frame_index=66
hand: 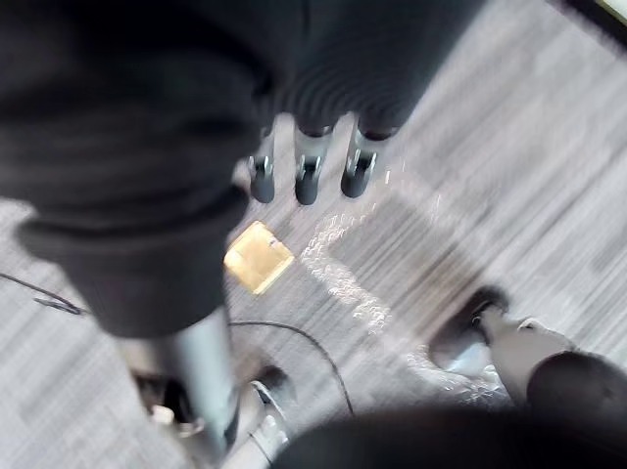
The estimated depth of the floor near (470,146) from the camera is 62cm.
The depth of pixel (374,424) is 13cm.
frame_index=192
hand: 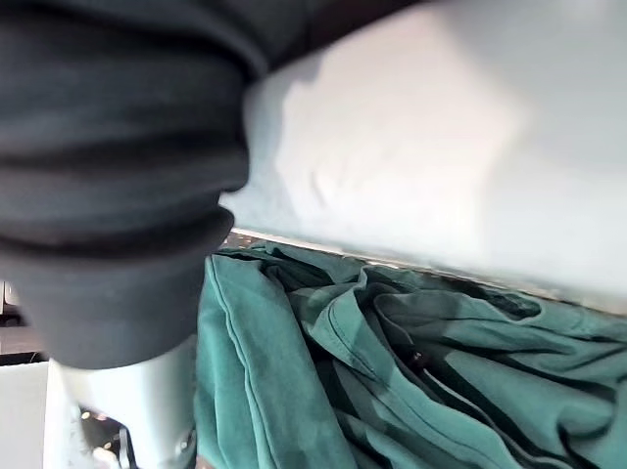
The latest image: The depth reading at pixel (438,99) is 10cm.
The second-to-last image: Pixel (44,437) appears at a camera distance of 61cm.
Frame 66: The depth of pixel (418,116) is 63cm.
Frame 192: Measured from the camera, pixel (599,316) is 9cm away.
